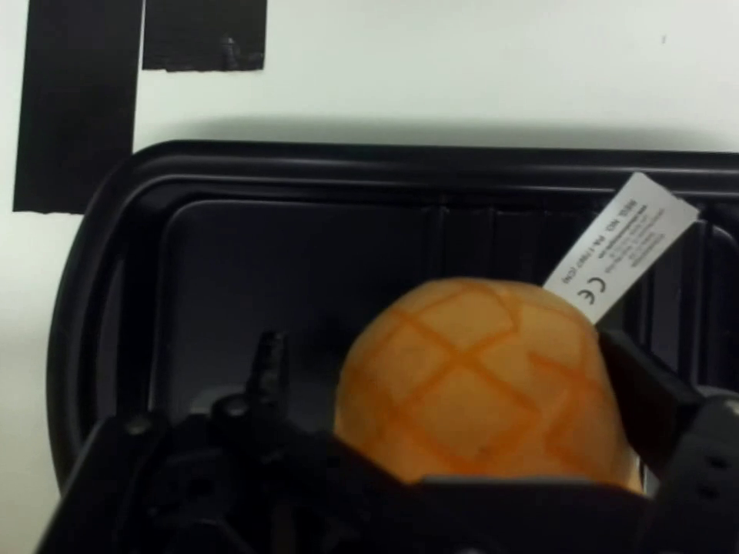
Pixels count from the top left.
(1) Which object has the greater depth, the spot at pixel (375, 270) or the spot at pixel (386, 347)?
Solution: Between the spot at pixel (386, 347) and the spot at pixel (375, 270), the one that lies farther from the camera is the spot at pixel (375, 270).
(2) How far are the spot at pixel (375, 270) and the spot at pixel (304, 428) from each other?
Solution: The spot at pixel (375, 270) and the spot at pixel (304, 428) sit about 6.4 cm from each other.
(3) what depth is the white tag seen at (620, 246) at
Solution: The camera sees the white tag seen at (620, 246) at a depth of 19.1 cm.
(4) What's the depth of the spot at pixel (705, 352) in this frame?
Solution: The camera sees the spot at pixel (705, 352) at a depth of 19.9 cm.
